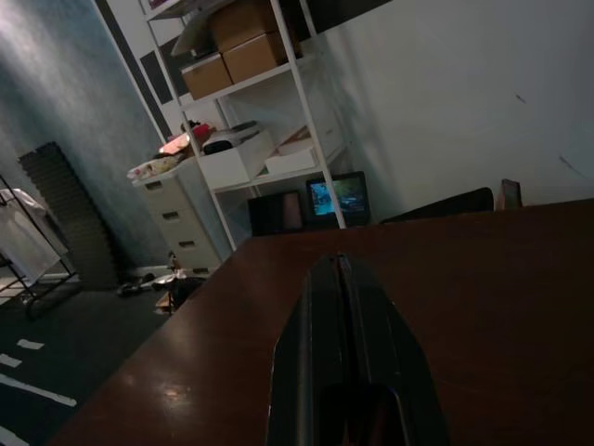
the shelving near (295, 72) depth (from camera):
41.0 in
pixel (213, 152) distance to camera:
51.3 in
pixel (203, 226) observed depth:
54.3 in
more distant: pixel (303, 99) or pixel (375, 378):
Pixel (303, 99)
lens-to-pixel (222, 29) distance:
44.1 in
